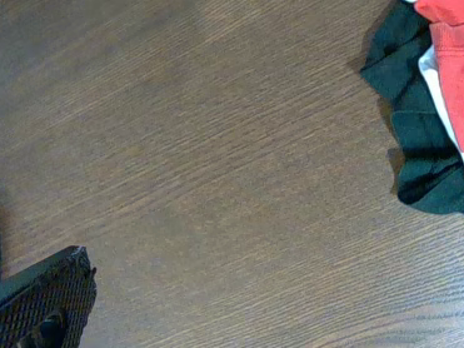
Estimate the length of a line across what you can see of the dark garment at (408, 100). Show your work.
Actual span ≈ 14.9 cm
Opposite edges: (386, 18), (439, 213)
Span in the image = √((439 - 386)² + (213 - 18)²) = 202 px
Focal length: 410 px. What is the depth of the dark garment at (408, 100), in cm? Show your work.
Distance = focal length × actual span / span in the image = 410 × 14.9 / 202 = 30.2 cm
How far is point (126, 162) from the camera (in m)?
0.35
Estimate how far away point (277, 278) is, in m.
0.32
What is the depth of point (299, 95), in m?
0.32
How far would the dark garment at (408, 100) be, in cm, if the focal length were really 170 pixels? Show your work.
Distance = focal length × actual span / span in the image = 170 × 14.9 / 202 = 12.5 cm
